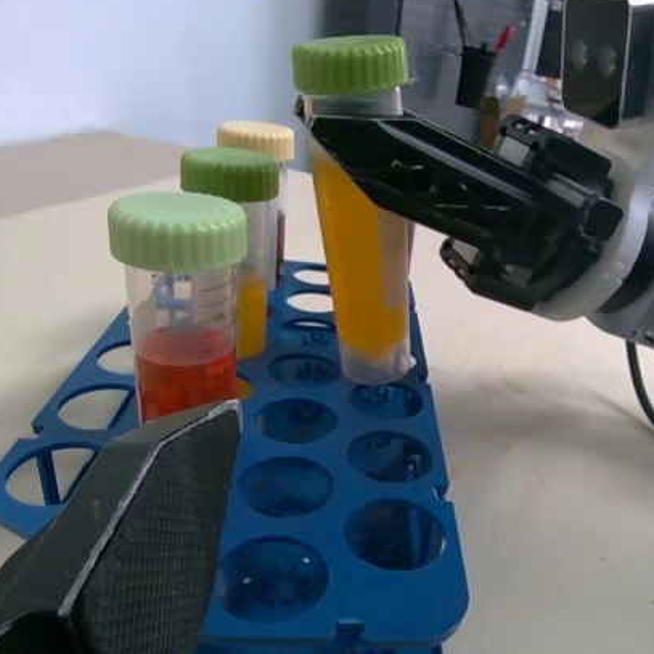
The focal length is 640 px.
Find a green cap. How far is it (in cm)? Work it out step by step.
Pixel: (163, 232)
Endpoints: (110, 231), (246, 231)
Size in the image = 246 - 110 = 136 px
True size ≈ 3.3 cm
Depth = focal length * true size / size in the image = 640 * 3.3 / 136 = 15.5 cm
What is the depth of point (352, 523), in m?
0.178
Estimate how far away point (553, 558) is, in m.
0.234
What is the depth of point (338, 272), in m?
0.220
